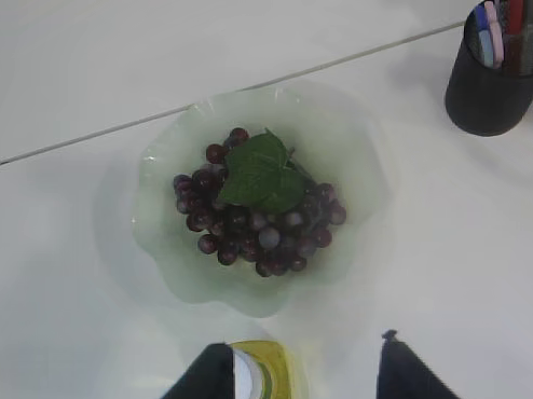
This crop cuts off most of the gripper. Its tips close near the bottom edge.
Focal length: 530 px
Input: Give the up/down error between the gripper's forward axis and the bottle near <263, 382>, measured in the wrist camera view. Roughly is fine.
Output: 0.11 meters down.
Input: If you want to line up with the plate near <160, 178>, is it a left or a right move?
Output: Left.
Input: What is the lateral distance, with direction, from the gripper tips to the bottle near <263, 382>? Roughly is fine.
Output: 0.02 meters to the left.
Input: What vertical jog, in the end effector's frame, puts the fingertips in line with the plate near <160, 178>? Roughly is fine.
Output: 0.05 meters down.
